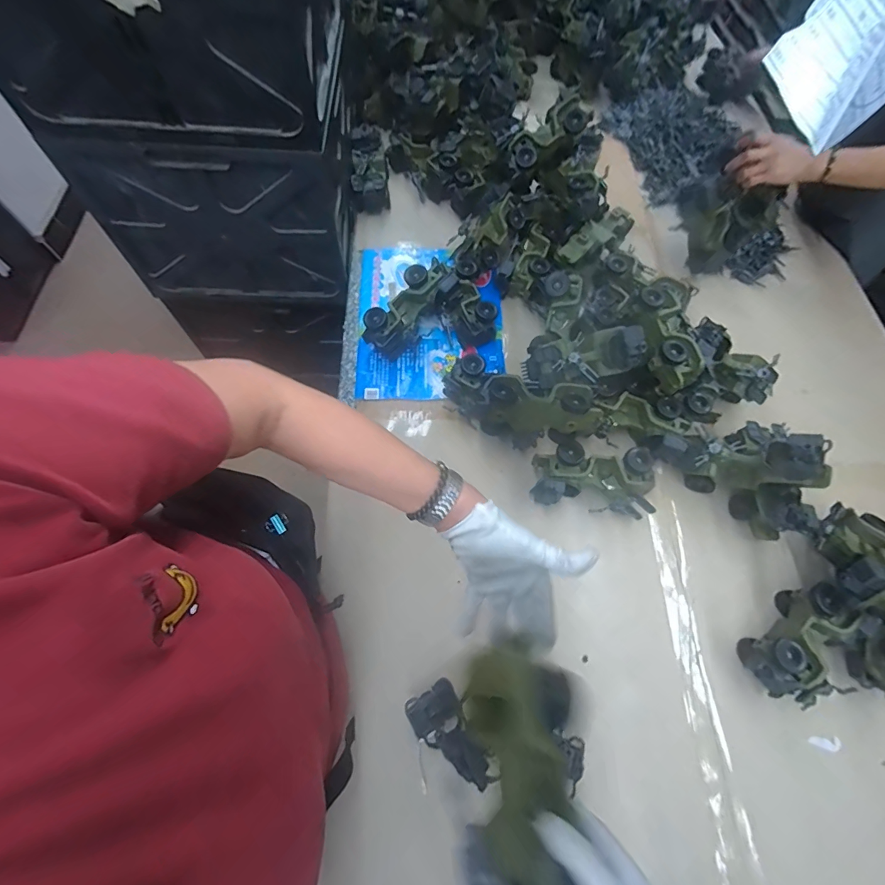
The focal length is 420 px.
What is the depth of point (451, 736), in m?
0.54
